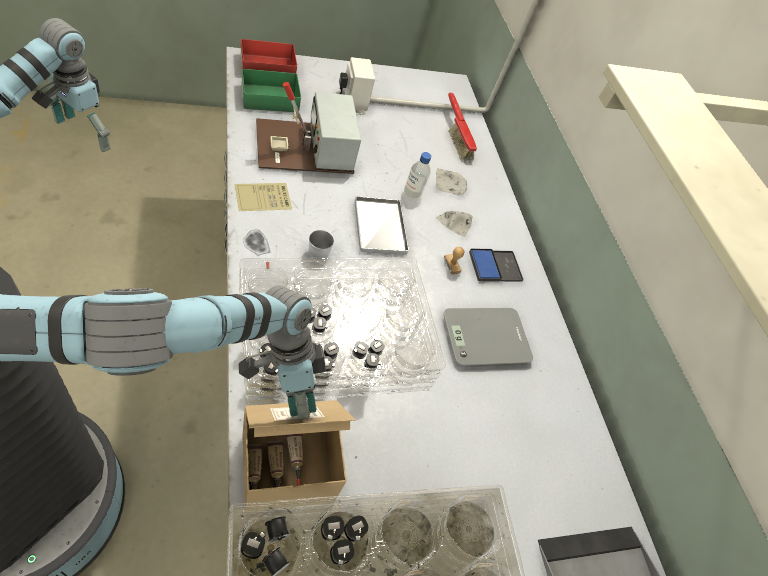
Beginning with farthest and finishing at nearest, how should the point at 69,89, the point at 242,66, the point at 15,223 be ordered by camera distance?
the point at 15,223, the point at 242,66, the point at 69,89

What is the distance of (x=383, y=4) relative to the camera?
2.625 m

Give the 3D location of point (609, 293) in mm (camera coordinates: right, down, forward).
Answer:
(582, 14, 1438)

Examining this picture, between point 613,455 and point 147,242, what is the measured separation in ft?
6.342

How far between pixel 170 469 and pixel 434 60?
2073 millimetres

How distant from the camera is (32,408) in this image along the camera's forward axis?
1.088 m

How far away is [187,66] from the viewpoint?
272.3 centimetres

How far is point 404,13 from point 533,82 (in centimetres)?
116.8

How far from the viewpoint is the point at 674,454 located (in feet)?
4.039

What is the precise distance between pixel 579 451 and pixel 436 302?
51.2 centimetres

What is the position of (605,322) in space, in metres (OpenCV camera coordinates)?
(0.577, 0.090, 1.453)

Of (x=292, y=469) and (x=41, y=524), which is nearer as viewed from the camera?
(x=292, y=469)

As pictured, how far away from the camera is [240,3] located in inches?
99.02

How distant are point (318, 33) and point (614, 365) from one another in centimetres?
211.3

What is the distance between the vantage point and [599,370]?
1.476 metres

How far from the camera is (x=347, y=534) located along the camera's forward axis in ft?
2.802

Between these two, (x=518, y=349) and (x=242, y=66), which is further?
(x=242, y=66)

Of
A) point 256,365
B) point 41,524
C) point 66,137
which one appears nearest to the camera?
point 256,365

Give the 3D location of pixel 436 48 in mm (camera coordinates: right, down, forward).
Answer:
(245, -1118, 2603)

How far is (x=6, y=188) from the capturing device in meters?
2.336

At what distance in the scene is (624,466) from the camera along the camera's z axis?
138.4 cm

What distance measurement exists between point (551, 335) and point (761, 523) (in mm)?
635
